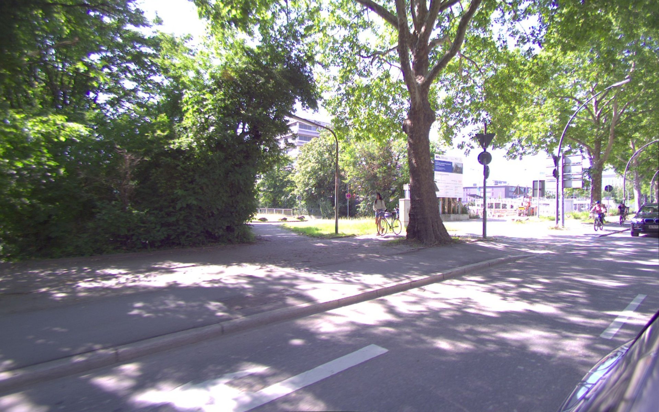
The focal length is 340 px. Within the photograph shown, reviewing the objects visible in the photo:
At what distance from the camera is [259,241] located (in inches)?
458

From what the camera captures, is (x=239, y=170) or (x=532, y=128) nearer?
(x=239, y=170)

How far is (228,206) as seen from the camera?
1020 centimetres

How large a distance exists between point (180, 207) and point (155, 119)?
2685 mm

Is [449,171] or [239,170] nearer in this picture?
[239,170]

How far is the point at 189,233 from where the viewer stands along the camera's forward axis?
9384 millimetres

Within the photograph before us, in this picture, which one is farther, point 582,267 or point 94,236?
point 94,236

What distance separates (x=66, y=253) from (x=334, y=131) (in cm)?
988

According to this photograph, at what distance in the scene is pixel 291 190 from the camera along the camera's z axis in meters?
54.0

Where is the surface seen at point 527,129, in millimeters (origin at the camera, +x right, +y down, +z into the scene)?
(15130, -5207, 25533)

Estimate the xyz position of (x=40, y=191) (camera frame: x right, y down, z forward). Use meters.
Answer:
(-7.28, -0.26, 8.71)

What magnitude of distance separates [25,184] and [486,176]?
50.6 feet

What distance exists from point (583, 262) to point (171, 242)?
11401 mm

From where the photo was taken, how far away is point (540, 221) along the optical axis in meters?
25.7

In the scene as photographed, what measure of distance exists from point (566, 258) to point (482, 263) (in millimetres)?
3215

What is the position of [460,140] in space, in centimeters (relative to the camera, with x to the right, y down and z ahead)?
(759, -333, 1915)

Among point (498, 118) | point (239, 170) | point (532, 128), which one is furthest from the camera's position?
point (532, 128)

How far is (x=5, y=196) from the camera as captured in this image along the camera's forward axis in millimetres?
7893

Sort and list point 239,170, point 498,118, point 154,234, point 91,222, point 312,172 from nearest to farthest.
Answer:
point 91,222 → point 154,234 → point 239,170 → point 498,118 → point 312,172

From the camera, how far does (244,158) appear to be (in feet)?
35.7

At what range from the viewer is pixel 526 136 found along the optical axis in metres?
25.4

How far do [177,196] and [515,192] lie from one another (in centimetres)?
2587

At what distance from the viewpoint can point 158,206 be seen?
9.92 m
